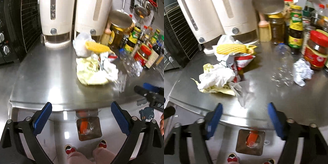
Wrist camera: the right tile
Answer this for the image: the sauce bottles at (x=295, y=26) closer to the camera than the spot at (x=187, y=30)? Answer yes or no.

yes

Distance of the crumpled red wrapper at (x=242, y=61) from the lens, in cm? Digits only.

22.7

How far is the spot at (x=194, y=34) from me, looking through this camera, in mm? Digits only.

316

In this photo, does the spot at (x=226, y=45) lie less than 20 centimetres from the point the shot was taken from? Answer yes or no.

no

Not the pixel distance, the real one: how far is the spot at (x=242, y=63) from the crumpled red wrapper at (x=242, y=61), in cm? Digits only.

0.5

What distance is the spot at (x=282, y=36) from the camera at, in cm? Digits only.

28.9

